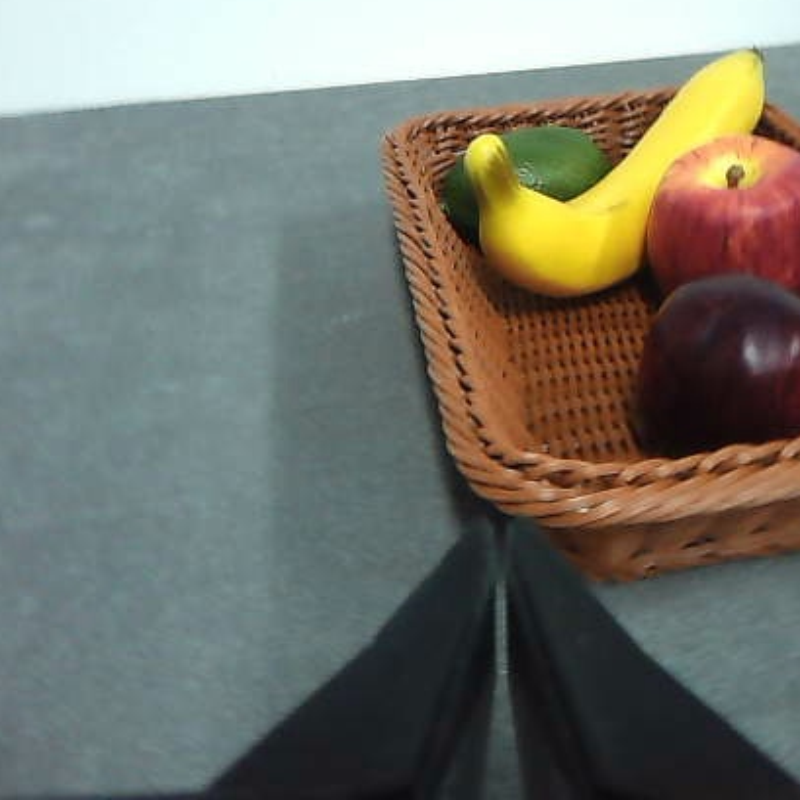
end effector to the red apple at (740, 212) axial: 21.4 cm
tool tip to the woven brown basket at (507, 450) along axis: 9.3 cm
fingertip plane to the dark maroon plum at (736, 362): 13.7 cm
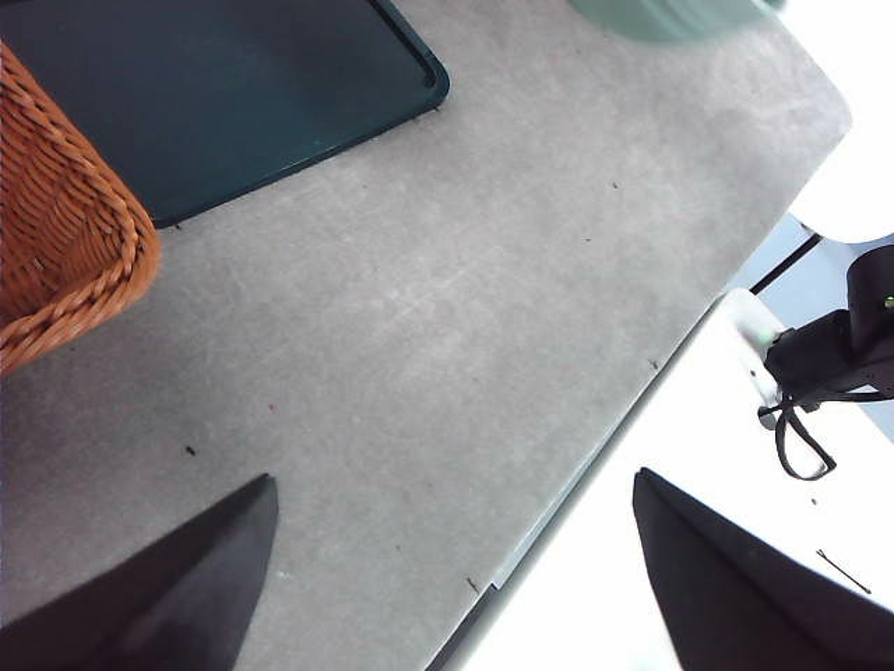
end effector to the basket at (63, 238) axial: 17.4 cm
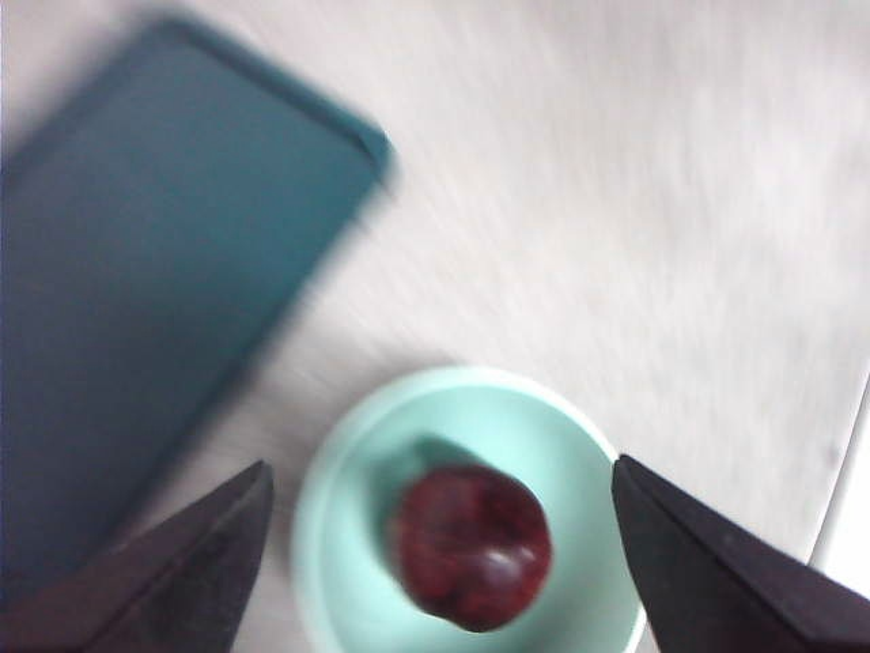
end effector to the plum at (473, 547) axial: 6.1 cm
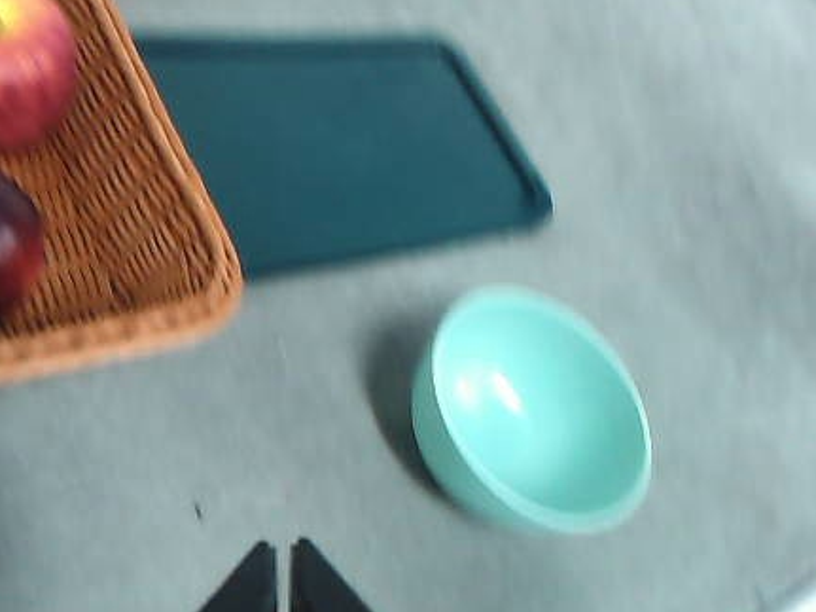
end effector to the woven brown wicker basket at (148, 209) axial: 27.2 cm
